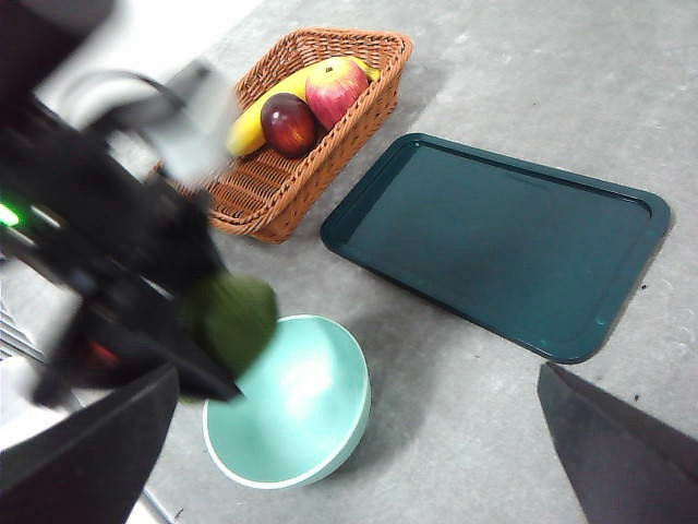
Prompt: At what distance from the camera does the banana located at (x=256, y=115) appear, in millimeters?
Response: Somewhere near 553 mm.

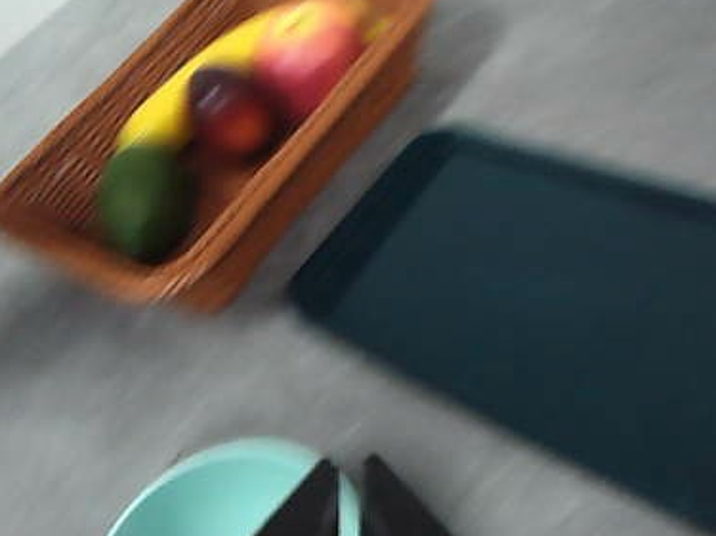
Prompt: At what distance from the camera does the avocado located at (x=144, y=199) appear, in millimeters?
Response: Somewhere near 509 mm.

